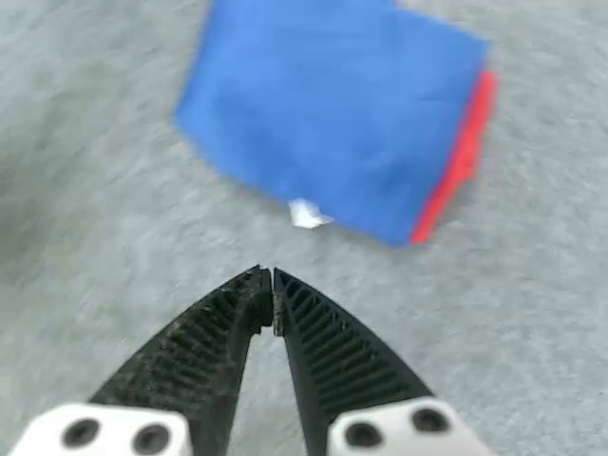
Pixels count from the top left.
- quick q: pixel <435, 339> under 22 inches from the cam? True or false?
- True
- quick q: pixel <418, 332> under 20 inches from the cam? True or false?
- True
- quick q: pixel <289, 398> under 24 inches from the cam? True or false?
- True
